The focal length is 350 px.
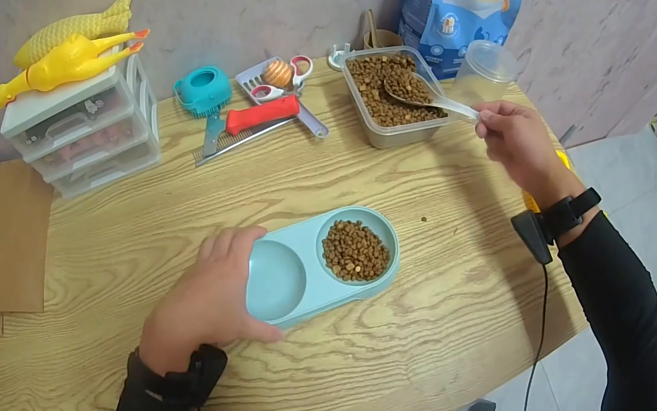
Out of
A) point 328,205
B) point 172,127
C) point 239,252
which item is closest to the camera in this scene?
point 239,252

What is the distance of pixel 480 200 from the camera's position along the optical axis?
1.572ft

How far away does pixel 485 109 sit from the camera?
41.8 cm

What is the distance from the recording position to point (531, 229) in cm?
36.7

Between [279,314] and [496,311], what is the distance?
27.8cm

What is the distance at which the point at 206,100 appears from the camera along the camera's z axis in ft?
1.65

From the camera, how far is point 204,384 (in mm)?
322

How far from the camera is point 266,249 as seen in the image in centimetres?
41.6

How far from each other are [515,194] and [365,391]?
0.37 metres

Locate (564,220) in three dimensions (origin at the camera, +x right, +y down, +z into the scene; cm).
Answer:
(26.9, 1.6, 33.4)

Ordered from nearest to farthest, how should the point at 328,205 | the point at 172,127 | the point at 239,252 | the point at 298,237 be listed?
the point at 239,252 < the point at 298,237 < the point at 328,205 < the point at 172,127

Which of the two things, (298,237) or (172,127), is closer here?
(298,237)

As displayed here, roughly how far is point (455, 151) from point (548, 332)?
30.9 centimetres

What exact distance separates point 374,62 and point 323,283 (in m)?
0.35

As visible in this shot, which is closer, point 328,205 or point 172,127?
point 328,205

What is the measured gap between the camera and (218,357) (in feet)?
1.10

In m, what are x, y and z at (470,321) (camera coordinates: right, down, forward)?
(0.180, 0.149, 0.405)

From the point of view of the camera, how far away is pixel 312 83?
0.57 meters

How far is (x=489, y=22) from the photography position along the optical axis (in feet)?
1.58

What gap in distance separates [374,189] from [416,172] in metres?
0.07

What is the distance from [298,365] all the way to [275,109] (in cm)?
34.8

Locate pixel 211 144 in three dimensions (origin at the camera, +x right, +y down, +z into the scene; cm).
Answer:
(-17.6, -9.2, 50.1)

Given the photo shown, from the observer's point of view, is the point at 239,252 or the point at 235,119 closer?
the point at 239,252
